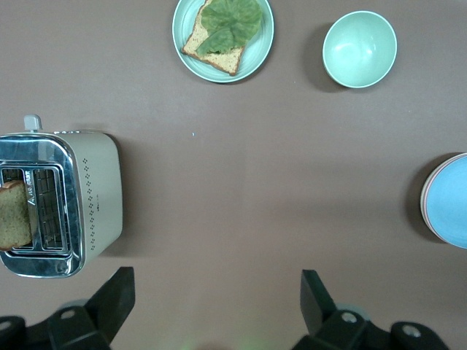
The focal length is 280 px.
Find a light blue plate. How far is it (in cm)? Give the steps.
Position in the image: (445, 189)
Edge pixels: (444, 162), (444, 240)
Apparent size = 240 − 162 = 78 px
Real size ≈ 16.3 cm
Distance = focal length × real size / apparent size = 280 × 16.3 / 78 = 58.5 cm
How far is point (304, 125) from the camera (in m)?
0.59
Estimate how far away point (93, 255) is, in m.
0.52
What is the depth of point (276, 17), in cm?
56.0
